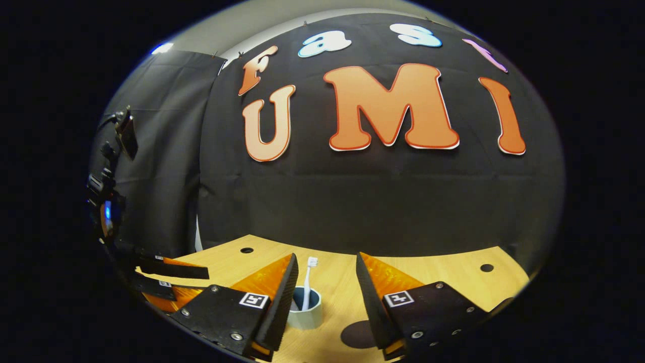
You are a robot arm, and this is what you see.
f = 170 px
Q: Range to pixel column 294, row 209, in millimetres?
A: 559
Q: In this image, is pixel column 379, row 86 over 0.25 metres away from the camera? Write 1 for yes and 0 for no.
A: 1
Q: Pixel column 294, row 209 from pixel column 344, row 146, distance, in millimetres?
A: 300
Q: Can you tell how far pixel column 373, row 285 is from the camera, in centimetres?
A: 8.8
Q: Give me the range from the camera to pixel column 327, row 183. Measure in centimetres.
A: 48.5
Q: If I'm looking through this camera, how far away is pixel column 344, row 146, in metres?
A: 0.439
